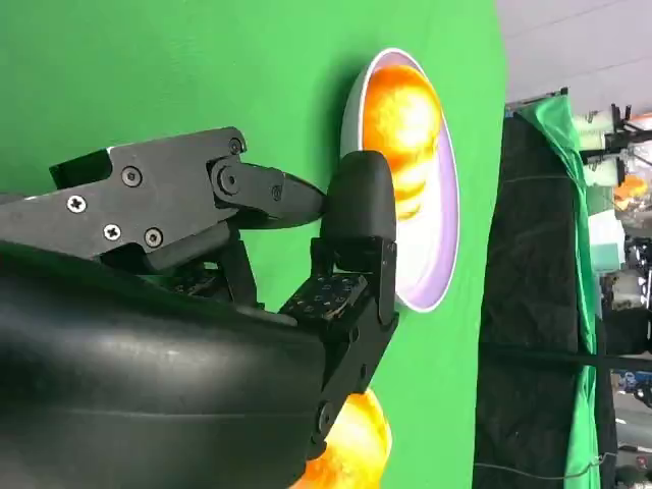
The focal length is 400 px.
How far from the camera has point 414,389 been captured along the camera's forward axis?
28.6 centimetres

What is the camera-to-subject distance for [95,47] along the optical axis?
0.134m

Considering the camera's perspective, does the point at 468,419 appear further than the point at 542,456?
No

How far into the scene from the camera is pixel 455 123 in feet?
1.337

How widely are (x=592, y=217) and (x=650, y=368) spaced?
0.879ft

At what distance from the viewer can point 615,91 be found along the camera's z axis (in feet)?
3.026

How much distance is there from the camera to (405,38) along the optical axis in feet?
1.029

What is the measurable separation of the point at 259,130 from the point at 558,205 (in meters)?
0.633

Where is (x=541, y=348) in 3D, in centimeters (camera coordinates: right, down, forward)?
(29.5, 14.7, 54.1)

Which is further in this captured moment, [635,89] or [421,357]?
[635,89]

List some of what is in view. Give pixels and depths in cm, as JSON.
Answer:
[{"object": "plate", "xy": [433, 276], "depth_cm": 29.8}]

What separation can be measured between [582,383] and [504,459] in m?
0.137

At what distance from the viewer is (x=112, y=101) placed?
5.39 inches

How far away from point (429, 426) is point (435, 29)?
1.152 feet

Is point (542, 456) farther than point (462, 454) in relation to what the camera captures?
Yes

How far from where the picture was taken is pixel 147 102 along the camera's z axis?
14.6 cm

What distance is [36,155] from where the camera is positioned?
11.9 cm

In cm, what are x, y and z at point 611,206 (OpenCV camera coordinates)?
(47.6, -6.0, 65.6)
